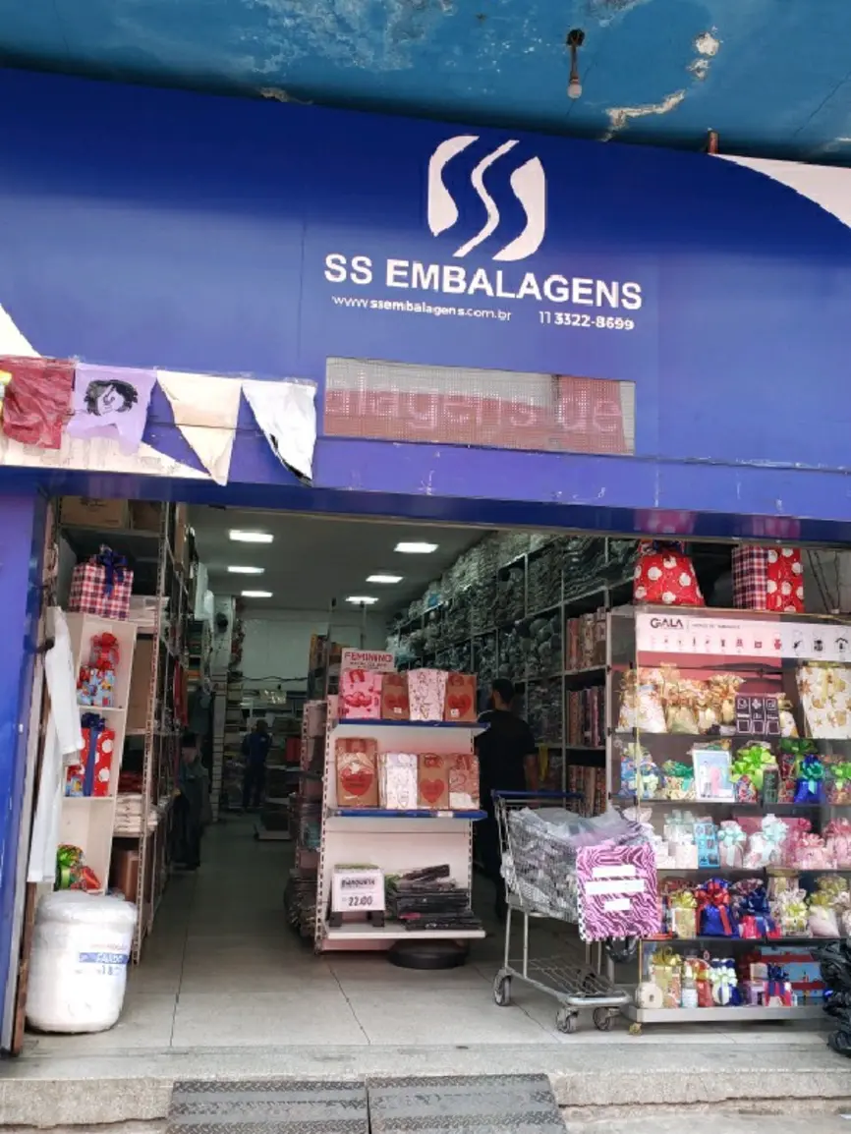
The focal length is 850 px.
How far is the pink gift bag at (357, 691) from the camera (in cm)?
478.4
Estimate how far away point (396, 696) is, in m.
4.771
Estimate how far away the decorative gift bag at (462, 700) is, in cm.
527.3
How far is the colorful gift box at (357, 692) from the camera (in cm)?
478.4
